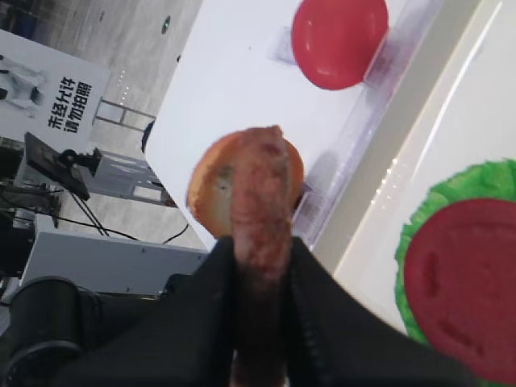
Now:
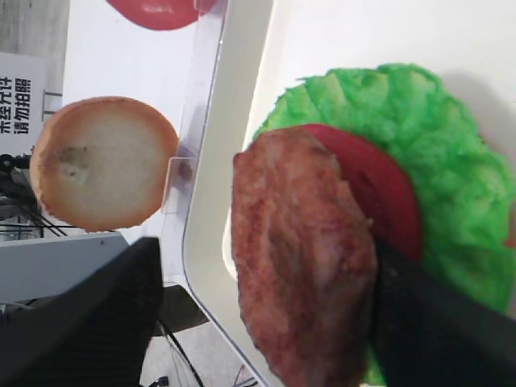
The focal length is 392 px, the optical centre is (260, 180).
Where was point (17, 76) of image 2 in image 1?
[81, 80]
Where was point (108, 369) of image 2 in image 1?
on the gripper
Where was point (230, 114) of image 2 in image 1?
[370, 166]
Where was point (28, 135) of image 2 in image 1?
[76, 134]
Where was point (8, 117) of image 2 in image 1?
[62, 114]
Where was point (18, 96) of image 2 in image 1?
[76, 98]
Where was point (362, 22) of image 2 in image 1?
out of view
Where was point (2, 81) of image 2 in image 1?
[67, 82]
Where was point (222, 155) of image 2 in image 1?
[353, 199]
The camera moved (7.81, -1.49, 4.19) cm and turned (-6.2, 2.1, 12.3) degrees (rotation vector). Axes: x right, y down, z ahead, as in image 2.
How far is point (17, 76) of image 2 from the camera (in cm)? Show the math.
In image 1: (81, 80)
Lens distortion: small
Corrected for the turn = (81, 80) rotated by (6.2, -2.1, -12.3) degrees = (35, 76)
Shift in x = 35 - 17 = 18 px
Pixels from centre = 35 - 260 = -225 px
Depth = (focal length * move right - pixels from centre * move ahead) / shift = (392 * 7.81 - (-225) * 4.19) / 18 = (3061.52 - (-942.75)) / 18 = 4004.27 / 18 = 222.5 cm
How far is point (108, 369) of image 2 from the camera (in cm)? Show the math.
In image 1: it moves with the camera, so can't triangulate
Estimated depth: about 8.3 cm
